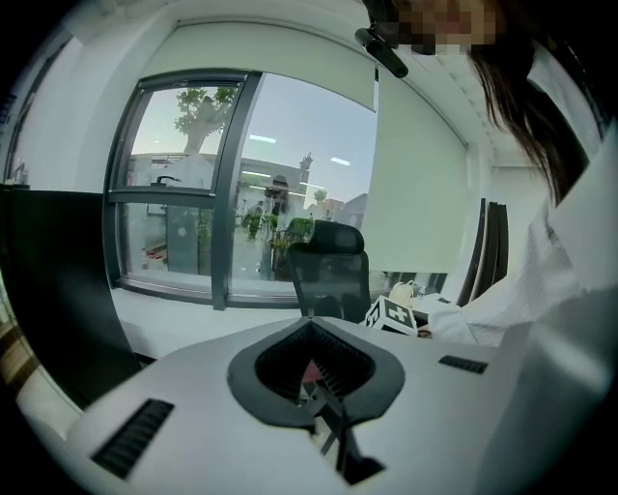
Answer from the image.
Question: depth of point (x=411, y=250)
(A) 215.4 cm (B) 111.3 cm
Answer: B

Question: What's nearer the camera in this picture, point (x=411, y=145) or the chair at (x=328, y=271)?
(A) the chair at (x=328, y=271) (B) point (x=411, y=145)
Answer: A

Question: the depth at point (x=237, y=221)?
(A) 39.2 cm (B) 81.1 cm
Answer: B

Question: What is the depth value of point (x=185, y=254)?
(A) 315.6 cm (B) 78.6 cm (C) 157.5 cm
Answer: B

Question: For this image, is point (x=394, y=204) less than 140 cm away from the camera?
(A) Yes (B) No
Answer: A

